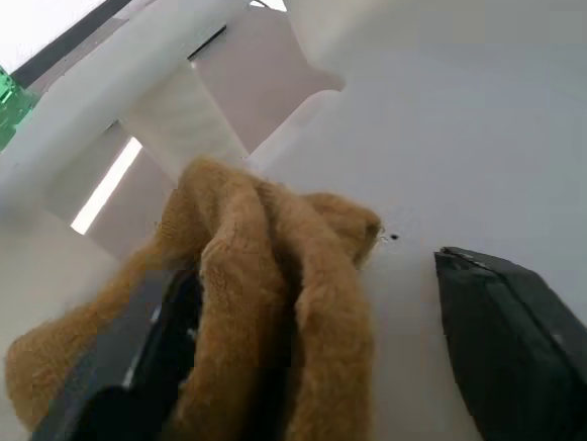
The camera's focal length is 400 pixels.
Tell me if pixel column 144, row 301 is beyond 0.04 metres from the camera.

yes

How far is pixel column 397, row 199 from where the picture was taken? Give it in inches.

Looks like 5 inches.

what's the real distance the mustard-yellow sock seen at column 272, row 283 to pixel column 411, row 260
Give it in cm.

Roughly 5 centimetres in a straight line.

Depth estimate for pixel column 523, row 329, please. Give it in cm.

I'd estimate 6 centimetres.

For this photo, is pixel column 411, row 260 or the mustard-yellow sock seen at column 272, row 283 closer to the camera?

The mustard-yellow sock seen at column 272, row 283 sits closer.

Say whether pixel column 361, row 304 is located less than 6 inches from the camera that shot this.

yes

